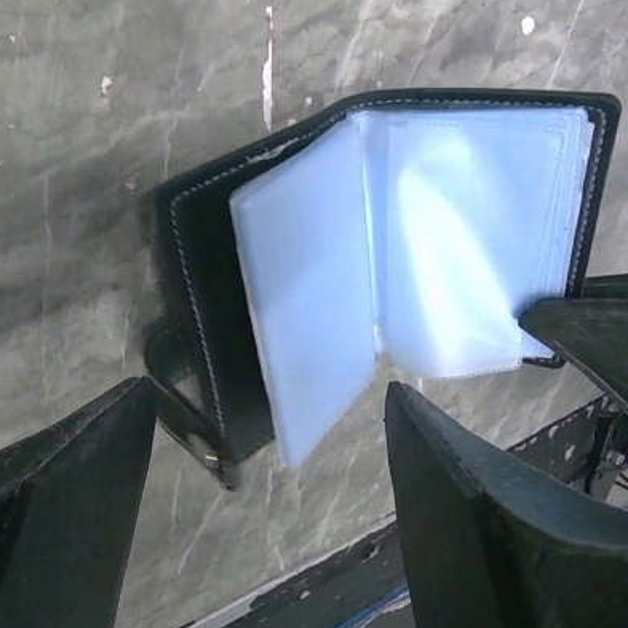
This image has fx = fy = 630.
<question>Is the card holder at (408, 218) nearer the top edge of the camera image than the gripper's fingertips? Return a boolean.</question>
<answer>true</answer>
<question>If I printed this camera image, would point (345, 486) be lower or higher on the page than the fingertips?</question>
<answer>lower</answer>
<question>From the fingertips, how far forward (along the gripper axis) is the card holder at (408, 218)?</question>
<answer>0.071 m</answer>
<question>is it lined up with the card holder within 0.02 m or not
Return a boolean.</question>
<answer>false</answer>
